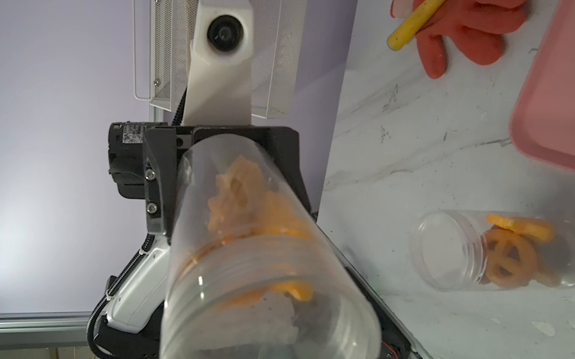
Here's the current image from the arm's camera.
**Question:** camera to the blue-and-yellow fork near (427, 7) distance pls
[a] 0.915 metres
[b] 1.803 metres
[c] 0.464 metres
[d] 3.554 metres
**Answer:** c

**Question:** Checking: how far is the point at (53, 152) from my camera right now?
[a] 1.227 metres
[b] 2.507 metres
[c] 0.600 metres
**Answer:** c

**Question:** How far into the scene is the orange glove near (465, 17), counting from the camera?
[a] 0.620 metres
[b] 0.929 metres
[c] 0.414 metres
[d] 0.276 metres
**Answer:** c

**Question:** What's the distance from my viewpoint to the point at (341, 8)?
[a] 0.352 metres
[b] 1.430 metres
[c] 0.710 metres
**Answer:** c

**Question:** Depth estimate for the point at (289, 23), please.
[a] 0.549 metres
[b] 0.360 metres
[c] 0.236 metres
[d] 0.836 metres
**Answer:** a

